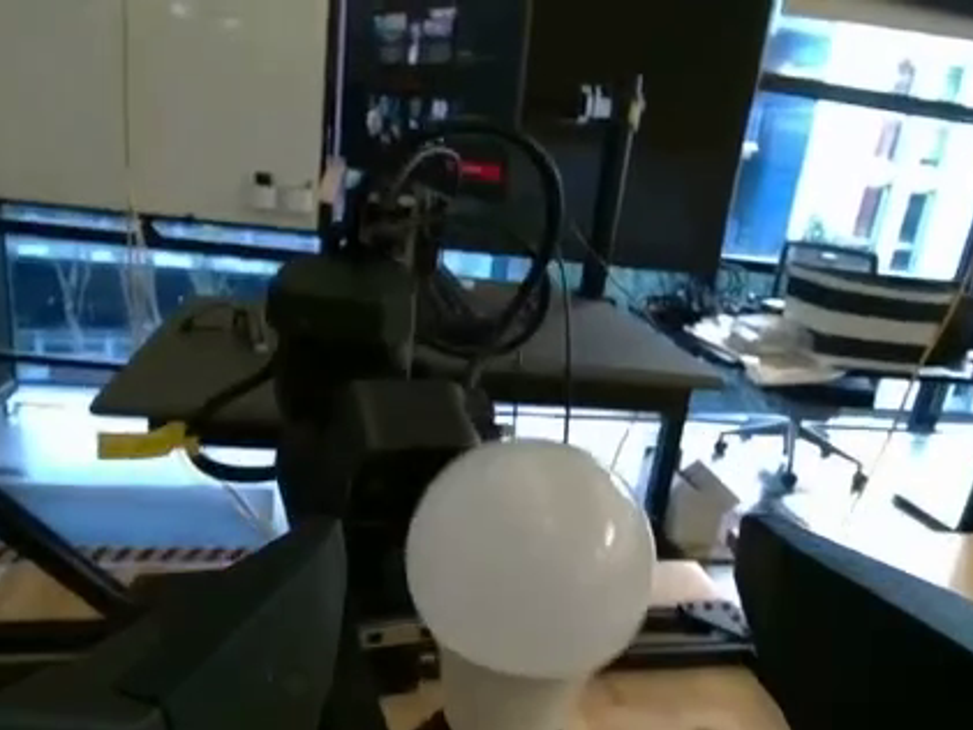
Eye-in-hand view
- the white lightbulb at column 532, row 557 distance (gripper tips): 2.2 inches
